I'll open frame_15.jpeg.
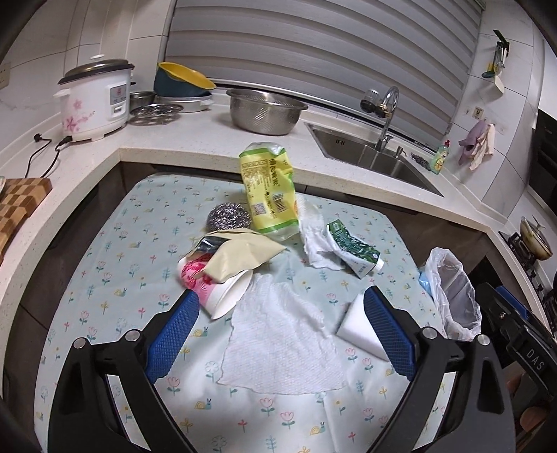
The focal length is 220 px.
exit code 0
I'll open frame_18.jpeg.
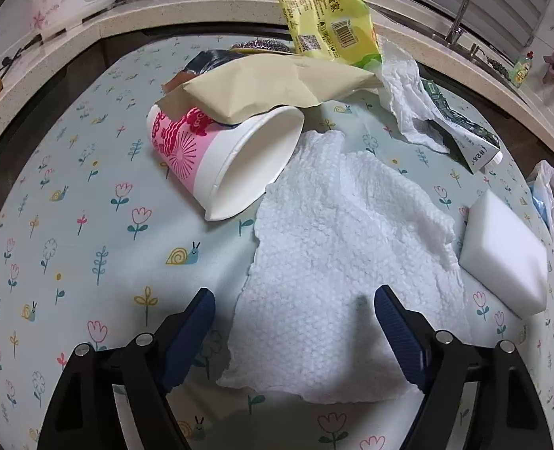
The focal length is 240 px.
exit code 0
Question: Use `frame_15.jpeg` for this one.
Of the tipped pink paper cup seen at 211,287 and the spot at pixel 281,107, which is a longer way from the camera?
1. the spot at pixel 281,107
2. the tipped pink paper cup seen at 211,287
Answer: 1

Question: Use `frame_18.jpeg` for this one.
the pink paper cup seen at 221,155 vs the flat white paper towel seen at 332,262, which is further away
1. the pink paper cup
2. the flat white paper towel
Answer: 2

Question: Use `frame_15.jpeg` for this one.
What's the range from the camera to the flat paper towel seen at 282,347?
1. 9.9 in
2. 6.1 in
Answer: 1

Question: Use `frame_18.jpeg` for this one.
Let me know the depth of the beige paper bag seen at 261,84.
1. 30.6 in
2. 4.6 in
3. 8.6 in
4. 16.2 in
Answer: 2

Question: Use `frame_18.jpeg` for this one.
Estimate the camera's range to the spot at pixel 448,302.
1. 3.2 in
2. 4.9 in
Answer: 2

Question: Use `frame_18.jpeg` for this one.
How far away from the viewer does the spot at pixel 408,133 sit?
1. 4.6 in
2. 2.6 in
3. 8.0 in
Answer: 3

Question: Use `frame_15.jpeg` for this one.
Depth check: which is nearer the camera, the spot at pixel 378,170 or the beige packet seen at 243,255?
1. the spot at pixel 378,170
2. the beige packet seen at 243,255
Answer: 2

